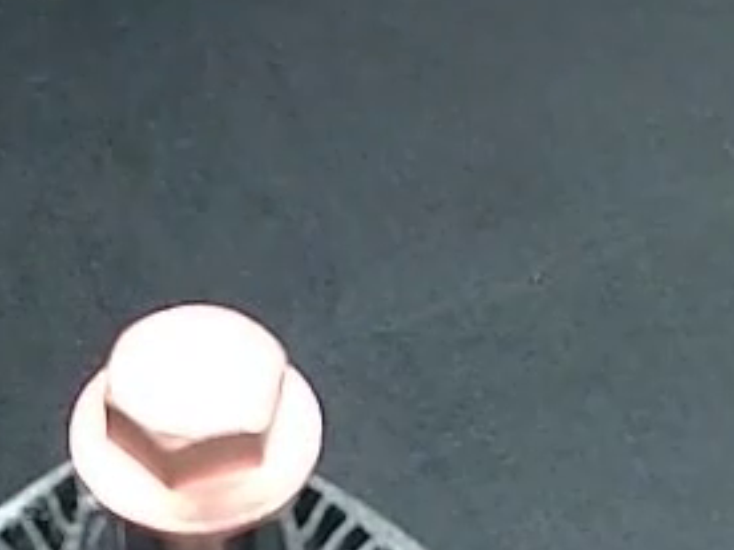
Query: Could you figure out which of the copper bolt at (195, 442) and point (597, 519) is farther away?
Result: point (597, 519)
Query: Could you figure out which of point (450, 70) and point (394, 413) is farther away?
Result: point (450, 70)
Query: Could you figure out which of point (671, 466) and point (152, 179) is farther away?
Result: point (671, 466)
